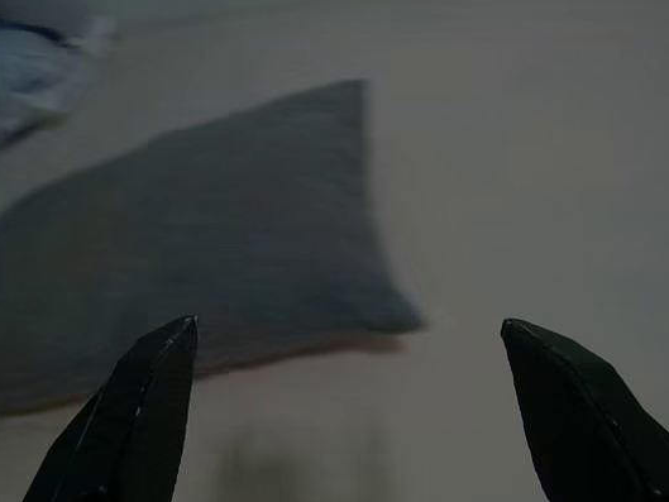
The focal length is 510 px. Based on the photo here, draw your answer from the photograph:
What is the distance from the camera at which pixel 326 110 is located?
0.572 metres

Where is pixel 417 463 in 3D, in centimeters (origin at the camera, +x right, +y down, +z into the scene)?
(5.1, 13.2, 31.7)

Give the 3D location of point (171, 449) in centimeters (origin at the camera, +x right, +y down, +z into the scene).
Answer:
(-2.9, 3.5, 8.8)

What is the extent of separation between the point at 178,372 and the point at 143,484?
2.6 cm

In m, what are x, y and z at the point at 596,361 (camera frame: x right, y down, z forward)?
(0.045, 0.019, 0.090)

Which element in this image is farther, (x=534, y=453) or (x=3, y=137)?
(x=3, y=137)

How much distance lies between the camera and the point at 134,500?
0.233 feet

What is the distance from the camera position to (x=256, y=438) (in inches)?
13.21

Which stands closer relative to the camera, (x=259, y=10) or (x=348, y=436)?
(x=348, y=436)

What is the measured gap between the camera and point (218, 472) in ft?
1.063

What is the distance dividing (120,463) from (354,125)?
0.497 m

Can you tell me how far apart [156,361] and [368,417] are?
0.895ft

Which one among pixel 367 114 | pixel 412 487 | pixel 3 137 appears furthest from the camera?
pixel 3 137

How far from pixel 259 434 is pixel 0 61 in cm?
82.0

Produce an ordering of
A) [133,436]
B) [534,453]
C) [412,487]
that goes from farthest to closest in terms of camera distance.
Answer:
[412,487] → [534,453] → [133,436]

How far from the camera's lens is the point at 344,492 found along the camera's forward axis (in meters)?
0.309

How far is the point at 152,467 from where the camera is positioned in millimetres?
78

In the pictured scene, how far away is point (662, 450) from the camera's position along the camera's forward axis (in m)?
0.073

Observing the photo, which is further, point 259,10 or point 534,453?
point 259,10

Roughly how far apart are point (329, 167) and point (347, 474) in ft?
0.874

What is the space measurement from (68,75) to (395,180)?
0.624 meters

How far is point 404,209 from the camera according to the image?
17.70 inches

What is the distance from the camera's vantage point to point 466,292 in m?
0.392
